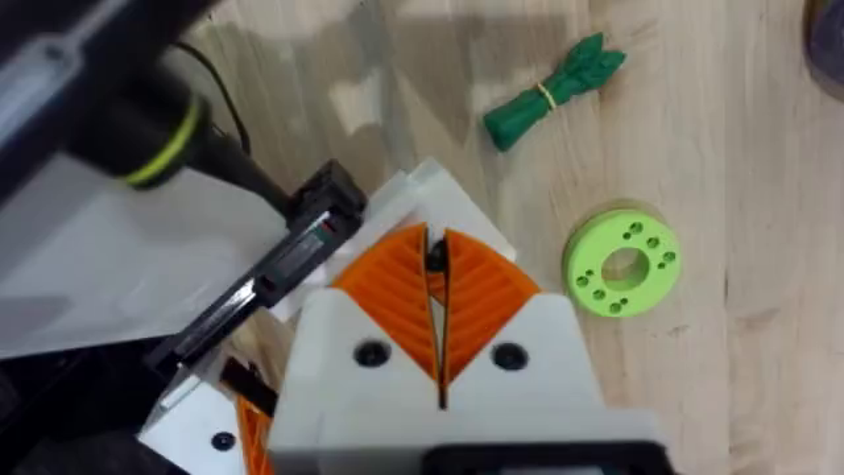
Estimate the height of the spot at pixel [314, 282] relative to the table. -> 190mm
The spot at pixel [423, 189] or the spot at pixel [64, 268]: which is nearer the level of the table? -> The spot at pixel [423, 189]
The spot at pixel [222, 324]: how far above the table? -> 194mm
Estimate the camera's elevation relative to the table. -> 358mm
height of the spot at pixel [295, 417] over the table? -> 280mm
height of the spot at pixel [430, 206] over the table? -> 175mm
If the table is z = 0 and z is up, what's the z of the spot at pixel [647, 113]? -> 0mm
